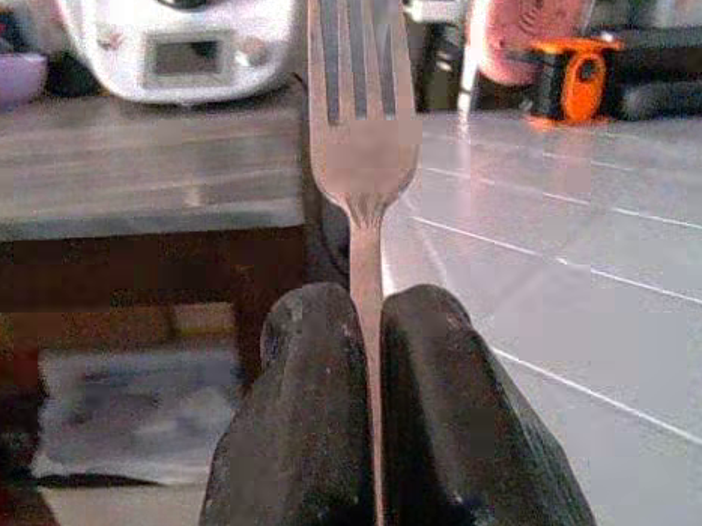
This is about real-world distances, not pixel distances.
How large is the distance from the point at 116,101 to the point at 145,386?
454mm

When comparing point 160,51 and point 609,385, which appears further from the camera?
point 160,51

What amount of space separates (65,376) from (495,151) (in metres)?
0.818

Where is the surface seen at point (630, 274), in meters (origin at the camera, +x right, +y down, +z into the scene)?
(0.149, 0.006, 0.339)

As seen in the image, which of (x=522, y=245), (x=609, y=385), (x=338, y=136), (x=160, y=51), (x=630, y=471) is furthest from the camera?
(x=160, y=51)

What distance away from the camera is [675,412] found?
0.756 ft

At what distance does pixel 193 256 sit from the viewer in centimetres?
48.2

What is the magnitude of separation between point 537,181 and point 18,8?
2.959ft

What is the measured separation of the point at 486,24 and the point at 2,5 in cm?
77.6

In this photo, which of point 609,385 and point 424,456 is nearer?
point 424,456

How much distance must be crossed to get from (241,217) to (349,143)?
1.114ft

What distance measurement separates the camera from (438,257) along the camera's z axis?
36.4 centimetres

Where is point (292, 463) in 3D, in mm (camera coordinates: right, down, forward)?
(-6, 20, 60)

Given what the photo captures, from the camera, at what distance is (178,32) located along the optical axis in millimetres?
800

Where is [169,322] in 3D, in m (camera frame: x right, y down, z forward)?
(-0.317, 0.103, 1.033)

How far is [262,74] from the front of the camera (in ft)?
2.573

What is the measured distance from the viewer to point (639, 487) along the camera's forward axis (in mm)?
195

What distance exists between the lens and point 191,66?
78.6cm

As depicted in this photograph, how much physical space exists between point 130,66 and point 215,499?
0.825 m

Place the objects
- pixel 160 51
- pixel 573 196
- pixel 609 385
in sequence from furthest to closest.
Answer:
pixel 160 51 → pixel 573 196 → pixel 609 385

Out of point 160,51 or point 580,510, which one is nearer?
point 580,510

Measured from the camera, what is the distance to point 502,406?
6.8 cm

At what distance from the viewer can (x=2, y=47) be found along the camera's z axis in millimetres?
950
